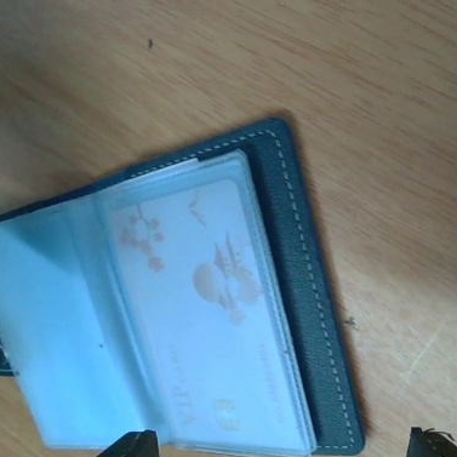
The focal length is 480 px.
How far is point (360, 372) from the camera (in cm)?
14.4
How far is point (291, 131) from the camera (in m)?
0.131
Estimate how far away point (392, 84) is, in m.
0.117
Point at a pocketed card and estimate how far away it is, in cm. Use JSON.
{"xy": [190, 251], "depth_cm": 14.7}
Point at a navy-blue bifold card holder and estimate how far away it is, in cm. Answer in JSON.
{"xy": [158, 297], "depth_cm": 15.8}
